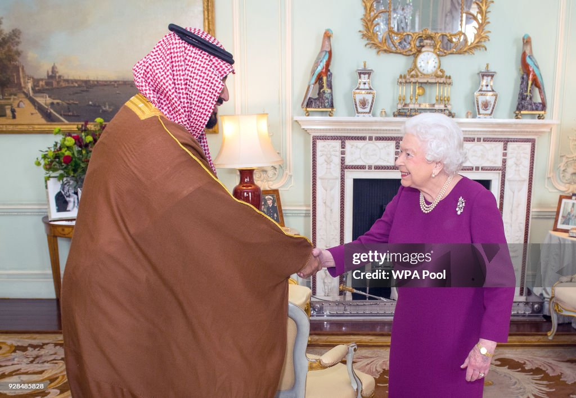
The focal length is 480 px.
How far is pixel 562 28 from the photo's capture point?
423 centimetres

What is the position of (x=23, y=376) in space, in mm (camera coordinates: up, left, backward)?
(-1138, 1688, -3047)

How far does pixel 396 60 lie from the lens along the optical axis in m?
4.30

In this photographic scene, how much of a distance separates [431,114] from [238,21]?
297 cm

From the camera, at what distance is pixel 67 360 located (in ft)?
5.18

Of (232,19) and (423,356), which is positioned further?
(232,19)

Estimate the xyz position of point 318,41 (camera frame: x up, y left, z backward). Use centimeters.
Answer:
(142, -27, -428)

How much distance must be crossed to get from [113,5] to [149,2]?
333 millimetres

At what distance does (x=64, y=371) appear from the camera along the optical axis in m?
3.10

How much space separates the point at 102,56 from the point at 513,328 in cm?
422

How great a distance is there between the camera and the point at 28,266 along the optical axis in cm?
468

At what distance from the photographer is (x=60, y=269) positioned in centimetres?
438

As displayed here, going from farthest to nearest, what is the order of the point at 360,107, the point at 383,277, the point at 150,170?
the point at 360,107 → the point at 383,277 → the point at 150,170

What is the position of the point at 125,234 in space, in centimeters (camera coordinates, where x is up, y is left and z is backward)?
(-11, 49, -144)

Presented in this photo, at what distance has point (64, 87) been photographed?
4.36 meters

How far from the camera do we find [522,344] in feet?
11.5

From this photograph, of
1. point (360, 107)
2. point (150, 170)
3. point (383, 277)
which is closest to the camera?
point (150, 170)

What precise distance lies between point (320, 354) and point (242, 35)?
2819 millimetres

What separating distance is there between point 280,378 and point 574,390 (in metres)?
2.19

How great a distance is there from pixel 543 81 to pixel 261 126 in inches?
100.0

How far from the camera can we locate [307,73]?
4332 mm

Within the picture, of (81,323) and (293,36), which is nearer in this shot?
(81,323)
